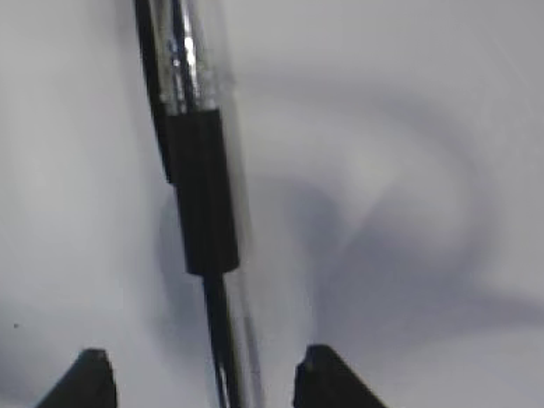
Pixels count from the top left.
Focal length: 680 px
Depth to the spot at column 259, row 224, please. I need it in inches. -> 5.1 in
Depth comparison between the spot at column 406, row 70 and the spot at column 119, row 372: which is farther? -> The spot at column 119, row 372
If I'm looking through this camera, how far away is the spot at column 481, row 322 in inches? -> 5.0 in
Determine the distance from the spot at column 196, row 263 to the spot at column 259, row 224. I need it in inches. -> 0.6 in
